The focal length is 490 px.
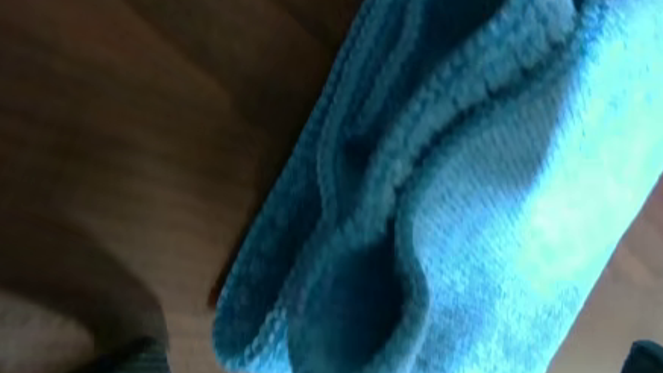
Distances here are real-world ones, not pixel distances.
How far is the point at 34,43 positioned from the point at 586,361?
14.09 inches

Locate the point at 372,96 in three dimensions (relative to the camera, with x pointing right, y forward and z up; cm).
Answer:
(0.9, 10.5, 1.9)

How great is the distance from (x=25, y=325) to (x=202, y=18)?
0.198ft

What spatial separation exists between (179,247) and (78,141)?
0.093ft

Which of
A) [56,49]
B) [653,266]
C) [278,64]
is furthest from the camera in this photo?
[653,266]

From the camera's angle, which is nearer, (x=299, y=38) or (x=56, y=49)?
(x=56, y=49)

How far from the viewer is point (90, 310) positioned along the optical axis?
0.310 feet

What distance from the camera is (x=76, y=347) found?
9.5cm

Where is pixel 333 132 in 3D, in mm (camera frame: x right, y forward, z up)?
(1, 106, 11)

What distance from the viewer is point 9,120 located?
0.256 ft

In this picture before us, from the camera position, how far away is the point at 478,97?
0.309 ft

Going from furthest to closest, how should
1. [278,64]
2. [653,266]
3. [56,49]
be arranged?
[653,266], [278,64], [56,49]

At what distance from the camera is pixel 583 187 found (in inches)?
4.69

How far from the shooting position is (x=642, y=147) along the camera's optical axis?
0.134 m

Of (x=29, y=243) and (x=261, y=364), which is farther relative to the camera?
(x=261, y=364)

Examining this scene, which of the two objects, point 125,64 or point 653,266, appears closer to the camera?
point 125,64

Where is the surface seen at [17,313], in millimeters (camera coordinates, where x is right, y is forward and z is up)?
(-51, 87, -21)

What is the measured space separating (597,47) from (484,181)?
3.6cm

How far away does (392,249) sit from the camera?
97 mm

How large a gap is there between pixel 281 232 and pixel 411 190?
0.032m

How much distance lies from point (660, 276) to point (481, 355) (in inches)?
14.77

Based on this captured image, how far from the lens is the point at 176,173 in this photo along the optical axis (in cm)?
9.7

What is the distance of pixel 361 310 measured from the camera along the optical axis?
3.81 inches
